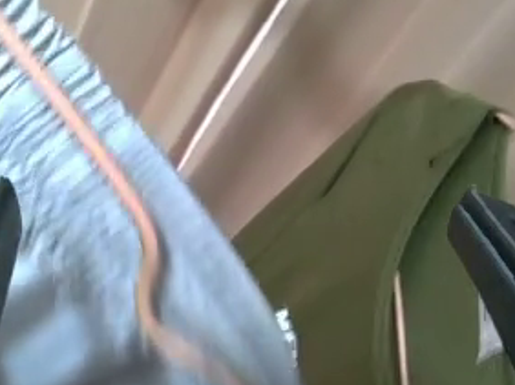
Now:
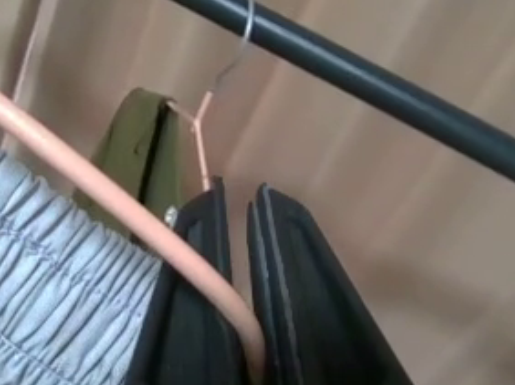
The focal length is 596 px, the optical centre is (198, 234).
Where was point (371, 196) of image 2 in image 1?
out of view
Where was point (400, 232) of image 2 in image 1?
out of view
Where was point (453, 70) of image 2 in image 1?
out of view
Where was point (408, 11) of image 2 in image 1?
out of view
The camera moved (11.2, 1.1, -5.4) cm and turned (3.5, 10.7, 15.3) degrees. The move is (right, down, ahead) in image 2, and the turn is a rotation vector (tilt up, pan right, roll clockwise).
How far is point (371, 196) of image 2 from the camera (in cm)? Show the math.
In image 1: out of view, so can't triangulate
Depth by eye ≈ 58.7 cm
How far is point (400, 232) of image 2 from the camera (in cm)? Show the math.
In image 1: out of view, so can't triangulate
Depth by eye ≈ 59.9 cm
